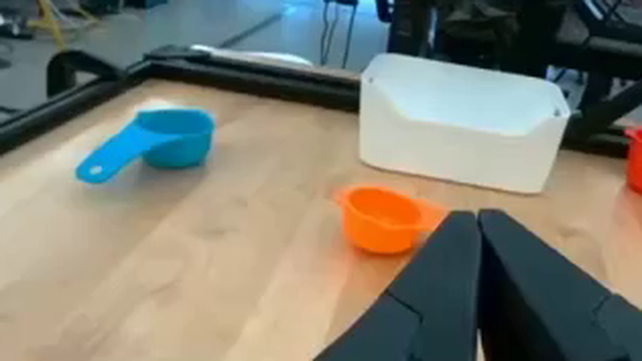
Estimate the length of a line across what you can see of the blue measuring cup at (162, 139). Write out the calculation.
Physical span: about 9.6 cm
Endpoints: (93, 152), (213, 131)
Span in the image = sqrt((213 - 93)^2 + (152 - 131)^2) = 122 px
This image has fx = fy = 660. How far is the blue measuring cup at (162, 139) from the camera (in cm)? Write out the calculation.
Depth = focal length * physical span / span in the image = 660 * 9.6 / 122 = 51.9 cm
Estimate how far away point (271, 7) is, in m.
4.82
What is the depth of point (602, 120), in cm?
75.3
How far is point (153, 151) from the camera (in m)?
0.53
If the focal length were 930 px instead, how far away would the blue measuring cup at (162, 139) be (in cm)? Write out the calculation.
Depth = focal length * physical span / span in the image = 930 * 9.6 / 122 = 73.2 cm
